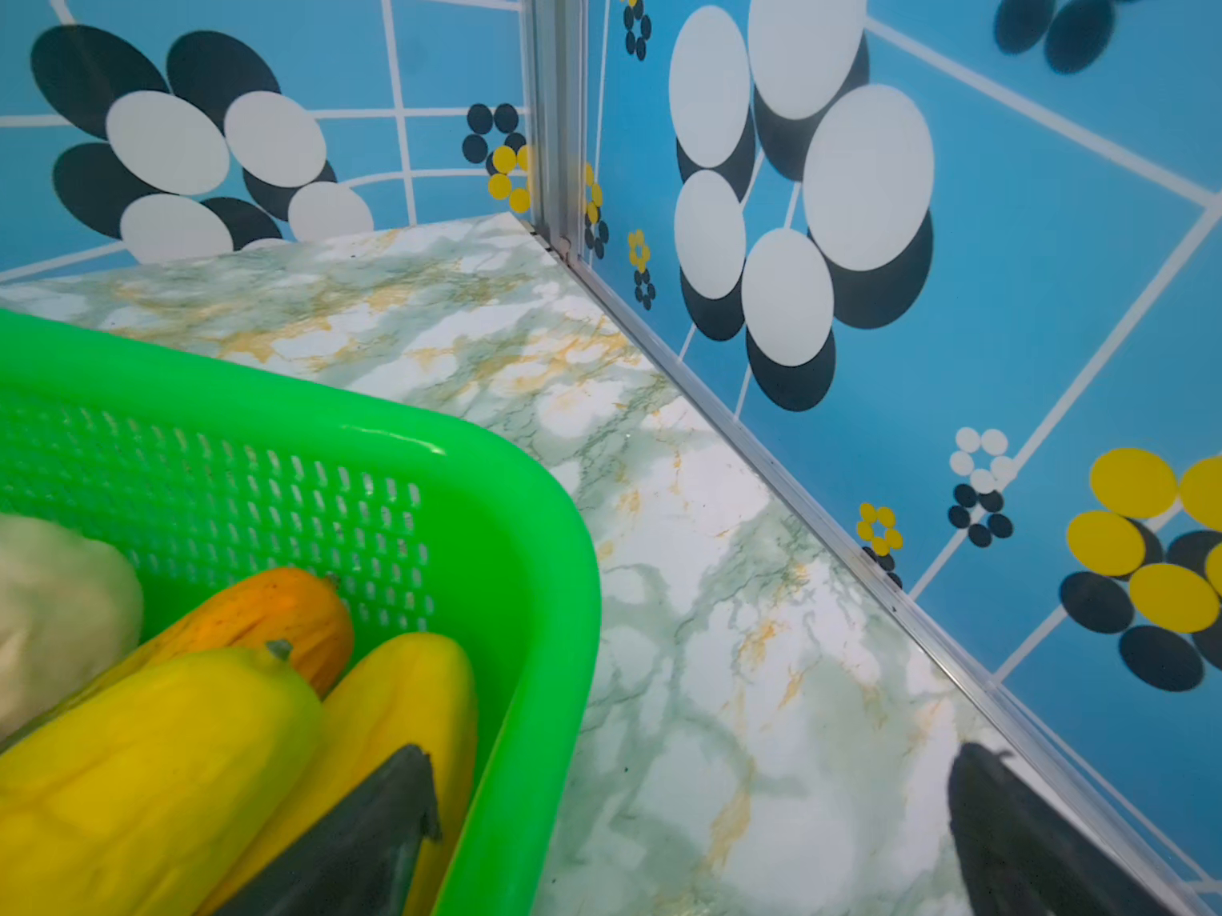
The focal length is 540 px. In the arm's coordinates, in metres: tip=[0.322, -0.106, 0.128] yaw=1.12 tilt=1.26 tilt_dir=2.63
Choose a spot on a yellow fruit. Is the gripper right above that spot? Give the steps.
Yellow fruit: at (104, 749)
Spot straight below the gripper: (619, 901)
Offset right in the picture ~ -0.111 m
Offset up in the picture ~ 0.007 m
Picture right, in the arm's axes = (cos(yaw), sin(yaw)) = (cos(1.12), sin(1.12)) = (0.436, 0.900)
Picture up, in the arm's axes = (-sin(yaw), cos(yaw)) = (-0.900, 0.436)
Move = offset right * picture right + offset up * picture up = -0.111 * (0.436, 0.900) + 0.007 * (-0.900, 0.436) = (-0.055, -0.097) m
New position = tip + move = (0.322, -0.106) + (-0.055, -0.097) = (0.267, -0.203) m
Length of the move = sqrt((-0.055)**2 + (-0.097)**2) = 0.112 m
Lined up (within 0.02 m)? 0.112 >= 0.02, so no
